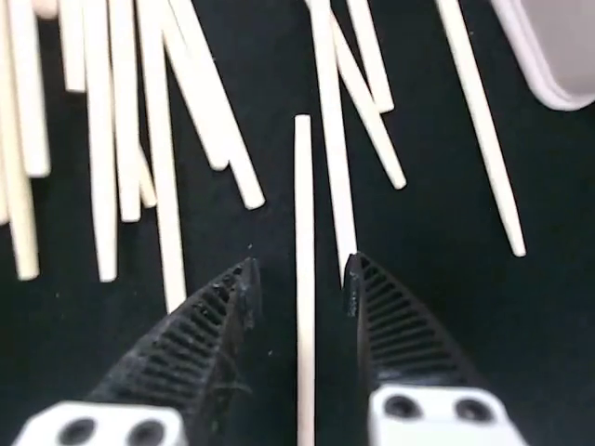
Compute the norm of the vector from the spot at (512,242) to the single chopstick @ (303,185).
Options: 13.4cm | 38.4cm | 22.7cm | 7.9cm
7.9cm
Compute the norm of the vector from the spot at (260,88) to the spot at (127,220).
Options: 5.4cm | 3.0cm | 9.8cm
5.4cm
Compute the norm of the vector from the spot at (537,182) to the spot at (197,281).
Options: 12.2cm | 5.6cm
12.2cm
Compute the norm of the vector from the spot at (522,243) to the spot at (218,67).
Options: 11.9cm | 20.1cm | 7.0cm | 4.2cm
11.9cm
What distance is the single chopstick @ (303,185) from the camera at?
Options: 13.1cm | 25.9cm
13.1cm
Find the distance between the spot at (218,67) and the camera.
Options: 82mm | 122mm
122mm
